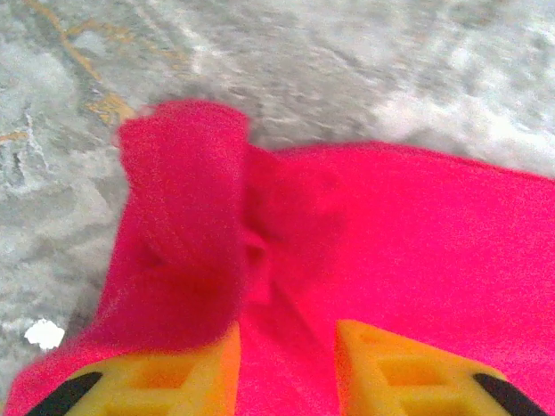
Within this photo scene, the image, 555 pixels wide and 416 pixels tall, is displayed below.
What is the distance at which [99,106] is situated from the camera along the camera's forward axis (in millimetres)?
91

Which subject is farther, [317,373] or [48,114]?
[317,373]

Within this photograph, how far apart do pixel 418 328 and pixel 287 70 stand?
93mm

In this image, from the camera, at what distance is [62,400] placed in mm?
57

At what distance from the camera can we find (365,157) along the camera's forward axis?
104 millimetres

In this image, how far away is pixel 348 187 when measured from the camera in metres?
0.104

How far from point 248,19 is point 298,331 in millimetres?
93

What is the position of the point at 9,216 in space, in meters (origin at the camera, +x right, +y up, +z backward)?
(-0.071, -0.002, -0.093)

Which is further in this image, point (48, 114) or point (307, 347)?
point (307, 347)

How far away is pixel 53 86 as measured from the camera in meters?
0.088

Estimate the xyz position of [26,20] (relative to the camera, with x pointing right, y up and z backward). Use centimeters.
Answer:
(-6.0, 4.5, -8.4)

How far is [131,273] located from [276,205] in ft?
0.147

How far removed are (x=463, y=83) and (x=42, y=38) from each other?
0.119 m

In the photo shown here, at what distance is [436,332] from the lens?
0.119 metres

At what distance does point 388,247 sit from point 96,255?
0.286 feet

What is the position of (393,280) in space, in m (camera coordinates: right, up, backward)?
(0.038, -0.023, -0.113)

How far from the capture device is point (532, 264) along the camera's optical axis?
12.0cm

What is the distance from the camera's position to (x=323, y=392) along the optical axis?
117 mm

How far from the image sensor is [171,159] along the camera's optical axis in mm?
92

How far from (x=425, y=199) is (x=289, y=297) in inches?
2.08
